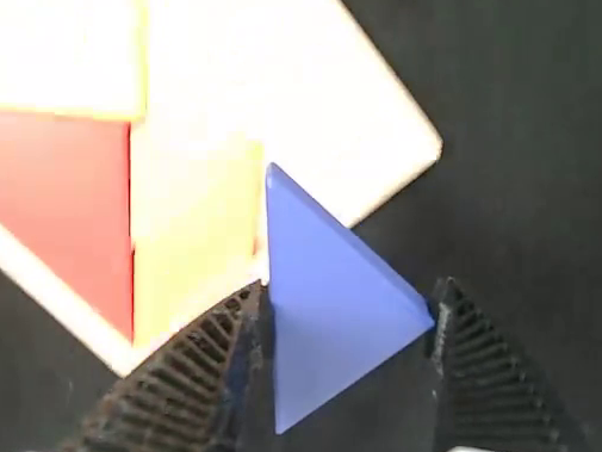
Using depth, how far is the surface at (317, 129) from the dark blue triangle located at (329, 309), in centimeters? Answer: approx 5.8 centimeters
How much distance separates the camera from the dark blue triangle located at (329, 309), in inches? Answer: 4.8 inches or so.
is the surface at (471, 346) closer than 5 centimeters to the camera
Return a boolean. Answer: False
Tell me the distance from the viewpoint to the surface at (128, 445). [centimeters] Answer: Estimated at 8.3 centimeters.
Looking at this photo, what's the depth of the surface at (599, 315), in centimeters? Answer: The surface at (599, 315) sits about 18.4 centimeters away.
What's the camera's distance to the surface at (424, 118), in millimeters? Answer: About 160 millimeters from the camera.
